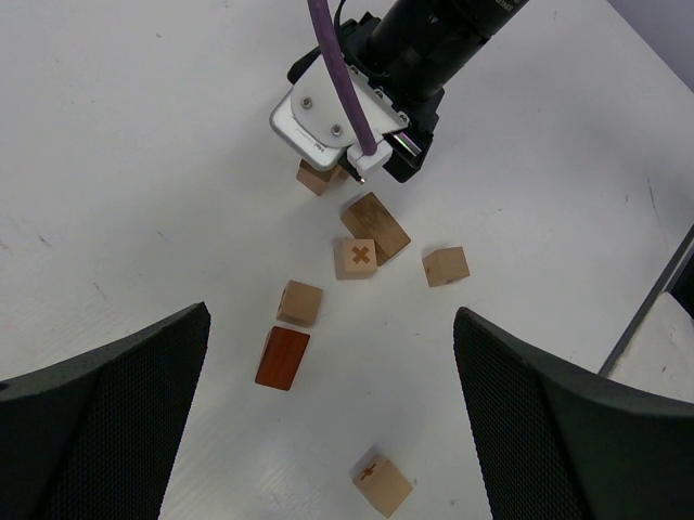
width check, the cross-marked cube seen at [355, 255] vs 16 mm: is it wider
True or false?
true
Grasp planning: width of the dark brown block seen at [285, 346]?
29 mm
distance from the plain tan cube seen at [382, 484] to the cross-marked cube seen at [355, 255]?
184 mm
